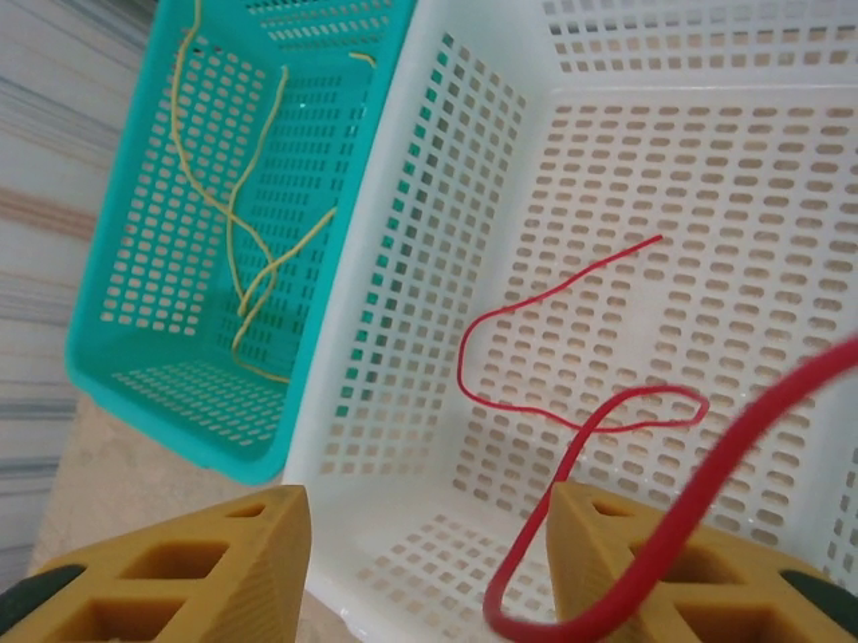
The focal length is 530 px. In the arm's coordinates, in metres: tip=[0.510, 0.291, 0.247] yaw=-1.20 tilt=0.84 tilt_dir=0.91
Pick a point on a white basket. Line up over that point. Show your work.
White basket: pixel (555, 133)
Where the gripper would land: (636, 462)
Offset right in the picture ~ -0.032 m
Offset up in the picture ~ 0.201 m
Picture right, in the arm's axes = (cos(yaw), sin(yaw)) = (cos(-1.20), sin(-1.20)) = (0.362, -0.932)
Picture up, in the arm's axes = (-sin(yaw), cos(yaw)) = (0.932, 0.362)
Move = offset right * picture right + offset up * picture up = -0.032 * (0.362, -0.932) + 0.201 * (0.932, 0.362) = (0.176, 0.103) m
Goal = tip + move = (0.510, 0.291) + (0.176, 0.103) = (0.686, 0.394) m
Distance to move = sqrt(0.176**2 + 0.103**2) = 0.204 m
Lined up already (within 0.02 m)? 0.204 >= 0.02, so no
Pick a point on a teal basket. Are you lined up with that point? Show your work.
Teal basket: pixel (156, 322)
Where the gripper would land: (636, 462)
Offset right in the picture ~ -0.378 m
Offset up in the picture ~ 0.108 m
Picture right, in the arm's axes = (cos(yaw), sin(yaw)) = (cos(-1.20), sin(-1.20)) = (0.362, -0.932)
Picture up, in the arm's axes = (-sin(yaw), cos(yaw)) = (0.932, 0.362)
Move = offset right * picture right + offset up * picture up = -0.378 * (0.362, -0.932) + 0.108 * (0.932, 0.362) = (-0.036, 0.391) m
Goal = tip + move = (0.510, 0.291) + (-0.036, 0.391) = (0.474, 0.682) m
Distance to move = sqrt((-0.036)**2 + 0.391**2) = 0.393 m
Lined up (within 0.02 m)? 0.393 >= 0.02, so no
